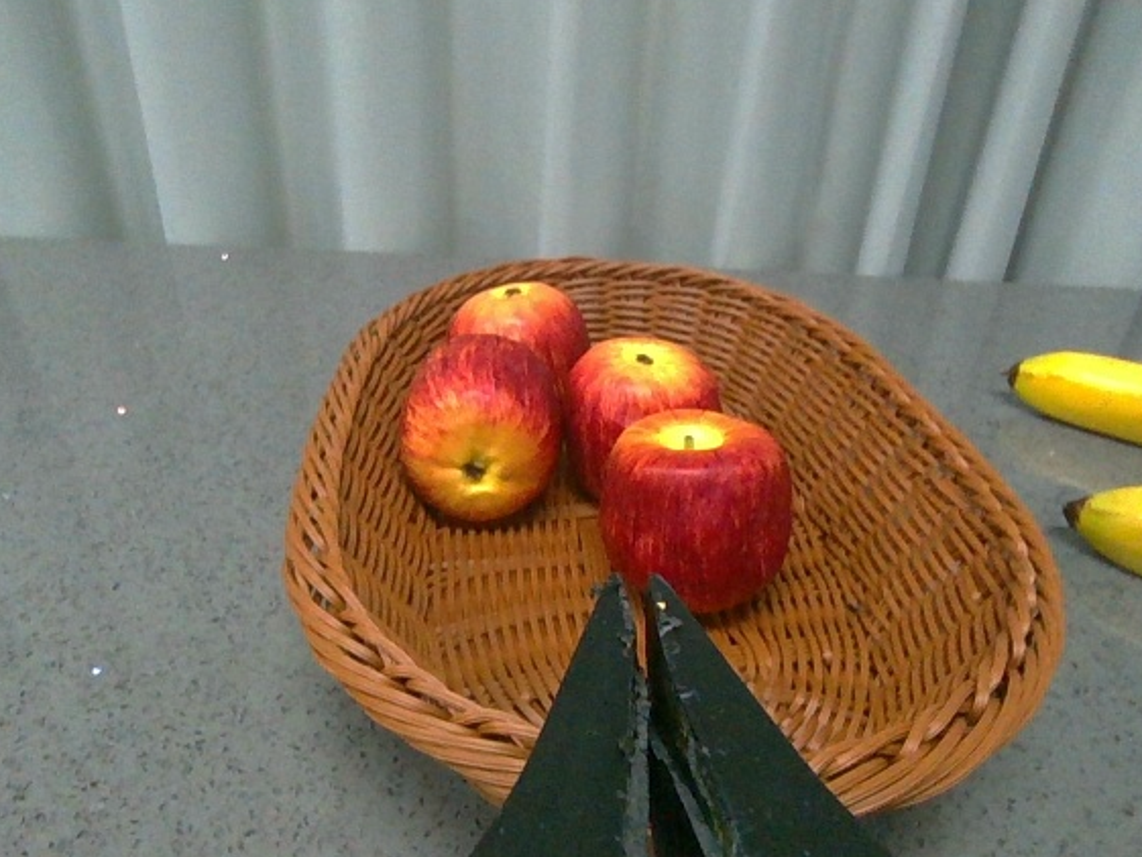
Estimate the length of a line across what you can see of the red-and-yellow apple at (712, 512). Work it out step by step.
Physical span ~ 6.4 cm
Endpoints: (604, 493), (790, 526)
Span in the image = sqrt((790 - 604)**2 + (526 - 493)**2) = 189 px
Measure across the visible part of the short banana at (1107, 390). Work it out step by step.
Physical span ~ 4.1 cm
Endpoints: (1098, 431), (1116, 358)
Span in the image = sqrt((1116 - 1098)**2 + (431 - 358)**2) = 75 px
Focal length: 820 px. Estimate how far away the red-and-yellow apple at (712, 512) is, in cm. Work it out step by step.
Distance from the camera = focal length * physical span / span in the image = 820 * 6.4 / 189 = 27.8 cm
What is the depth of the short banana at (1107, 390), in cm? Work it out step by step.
Distance from the camera = focal length * physical span / span in the image = 820 * 4.1 / 75 = 44.8 cm
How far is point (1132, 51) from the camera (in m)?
0.585
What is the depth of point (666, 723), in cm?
7.6
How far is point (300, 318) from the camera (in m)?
0.548
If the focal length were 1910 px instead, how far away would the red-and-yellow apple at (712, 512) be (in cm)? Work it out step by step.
Distance from the camera = focal length * physical span / span in the image = 1910 * 6.4 / 189 = 64.7 cm
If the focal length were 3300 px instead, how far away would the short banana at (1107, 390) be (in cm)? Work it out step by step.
Distance from the camera = focal length * physical span / span in the image = 3300 * 4.1 / 75 = 180.4 cm
